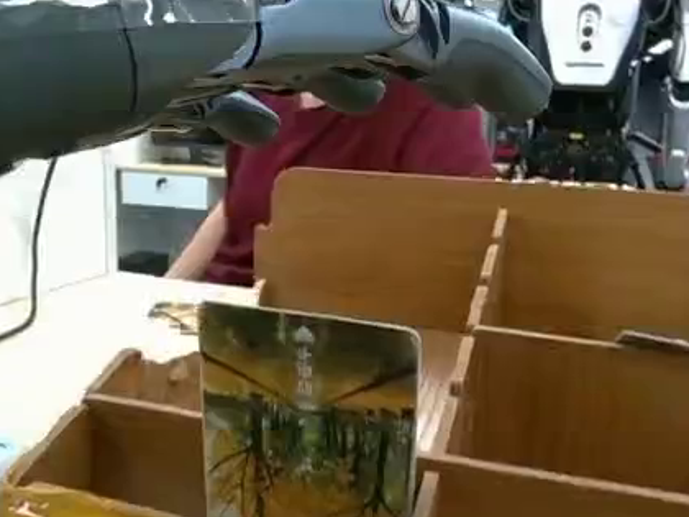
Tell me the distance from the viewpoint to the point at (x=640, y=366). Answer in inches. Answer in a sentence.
From the viewpoint of this photo, the point at (x=640, y=366) is 7.2 in away.
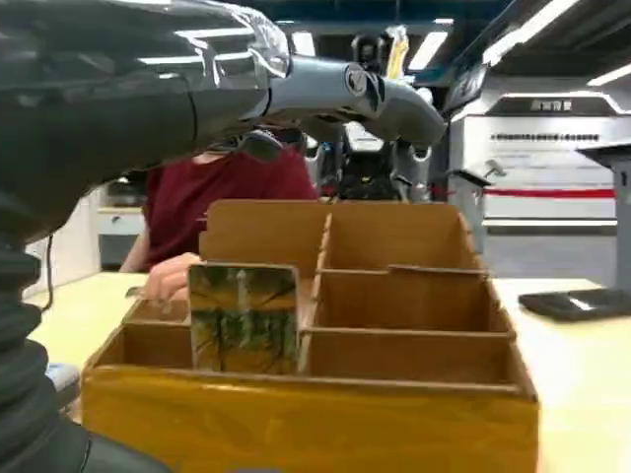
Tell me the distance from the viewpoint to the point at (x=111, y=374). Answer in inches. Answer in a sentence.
From the viewpoint of this photo, the point at (x=111, y=374) is 7.4 in away.
